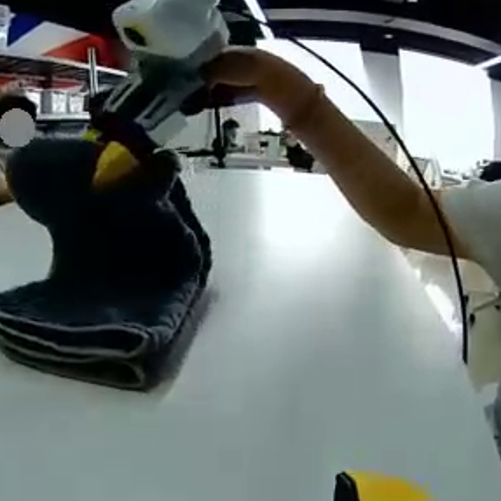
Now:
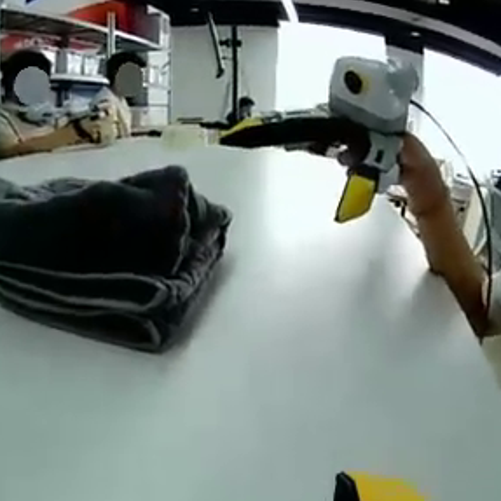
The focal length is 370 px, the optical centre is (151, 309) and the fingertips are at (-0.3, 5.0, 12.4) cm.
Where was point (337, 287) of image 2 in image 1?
[325, 306]
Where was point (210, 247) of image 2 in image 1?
[190, 286]
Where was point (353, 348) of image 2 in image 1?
[336, 367]
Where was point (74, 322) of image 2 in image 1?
[72, 368]
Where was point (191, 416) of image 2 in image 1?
[180, 441]
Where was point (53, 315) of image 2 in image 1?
[52, 363]
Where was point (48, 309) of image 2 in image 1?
[47, 358]
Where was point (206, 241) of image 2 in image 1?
[187, 281]
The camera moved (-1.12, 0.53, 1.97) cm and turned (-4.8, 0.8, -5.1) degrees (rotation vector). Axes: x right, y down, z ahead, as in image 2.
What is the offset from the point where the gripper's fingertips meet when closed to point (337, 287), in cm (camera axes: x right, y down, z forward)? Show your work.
In image 1: (325, 306)
Lens distortion: too large to triangulate
Depth by eye: about 31.3 cm
Right of the camera: about 17.3 cm
Down from the camera: about -2.1 cm
From the fingertips = (right, down, depth) - fingertips = (17.3, -2.1, 31.3) - (-0.3, 5.0, 12.4) = (17.6, -7.1, 18.9) cm
Would closing now pinch that exact spot? no
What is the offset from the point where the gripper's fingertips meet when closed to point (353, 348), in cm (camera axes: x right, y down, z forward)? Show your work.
In image 1: (336, 367)
Lens distortion: too large to triangulate
Depth by eye: about 23.1 cm
Right of the camera: about 14.2 cm
Down from the camera: about 2.7 cm
From the fingertips = (right, down, depth) - fingertips = (14.2, 2.7, 23.1) - (-0.3, 5.0, 12.4) = (14.5, -2.3, 10.7) cm
Would closing now pinch that exact spot? no
